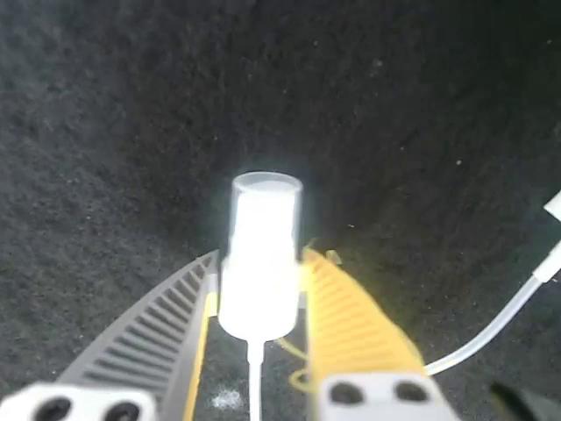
Between the spot at 203,163 and the thin tube at 497,325, what's the distance? In mm, please. approx. 135 millimeters
Seen from the camera, which is farther off, the spot at 113,123 or the thin tube at 497,325? the thin tube at 497,325
Guess how far the spot at 203,163 is from the lens. In mm, please. approx. 126 millimeters
How far does the spot at 317,303 lie from the point of view of this shot? In mm, please. approx. 109 millimeters
depth of the spot at 60,155
In mm, please. approx. 123 millimeters
